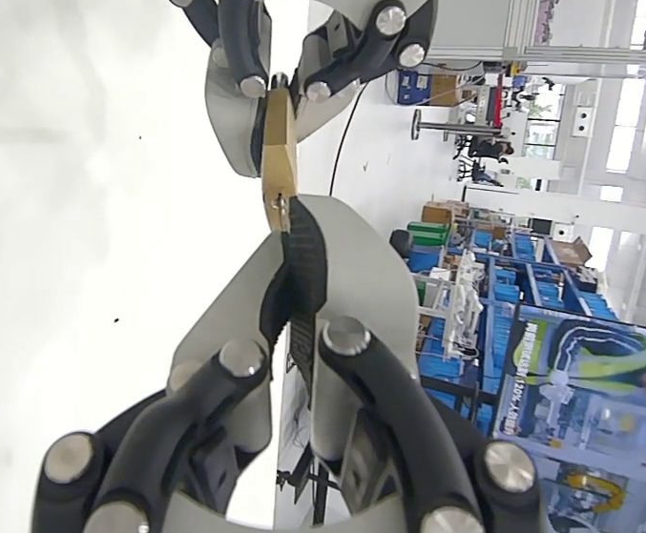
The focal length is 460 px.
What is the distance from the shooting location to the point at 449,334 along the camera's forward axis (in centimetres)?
275.1

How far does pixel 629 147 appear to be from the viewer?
19.993 ft

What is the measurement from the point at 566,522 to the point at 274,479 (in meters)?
2.176

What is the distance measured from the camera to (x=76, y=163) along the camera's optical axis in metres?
0.215

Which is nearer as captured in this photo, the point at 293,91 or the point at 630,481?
the point at 293,91

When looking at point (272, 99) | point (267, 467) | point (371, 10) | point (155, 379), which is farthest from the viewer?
point (267, 467)

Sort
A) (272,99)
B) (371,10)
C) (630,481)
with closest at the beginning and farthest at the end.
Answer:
(371,10), (272,99), (630,481)

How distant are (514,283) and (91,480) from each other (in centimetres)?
494.8

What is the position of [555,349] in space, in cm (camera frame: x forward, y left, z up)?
(207.2, -100.3, -35.0)

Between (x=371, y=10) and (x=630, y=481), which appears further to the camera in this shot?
(x=630, y=481)

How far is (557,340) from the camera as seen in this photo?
2062mm

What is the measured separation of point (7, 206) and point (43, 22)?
0.277ft

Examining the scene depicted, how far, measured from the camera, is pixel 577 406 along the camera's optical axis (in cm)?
208.9

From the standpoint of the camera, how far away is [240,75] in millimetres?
135

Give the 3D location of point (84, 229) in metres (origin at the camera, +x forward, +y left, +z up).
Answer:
(0.229, 0.124, 0.019)

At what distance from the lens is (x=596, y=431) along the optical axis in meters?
2.079

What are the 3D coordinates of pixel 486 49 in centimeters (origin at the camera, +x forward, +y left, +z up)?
(282.0, -103.2, 134.3)

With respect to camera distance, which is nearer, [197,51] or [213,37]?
[213,37]

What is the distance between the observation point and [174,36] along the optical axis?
261mm

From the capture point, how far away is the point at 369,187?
12.307 feet

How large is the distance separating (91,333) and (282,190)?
16.4 centimetres

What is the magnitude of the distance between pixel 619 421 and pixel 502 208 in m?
4.829

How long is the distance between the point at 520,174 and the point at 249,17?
6.992 metres
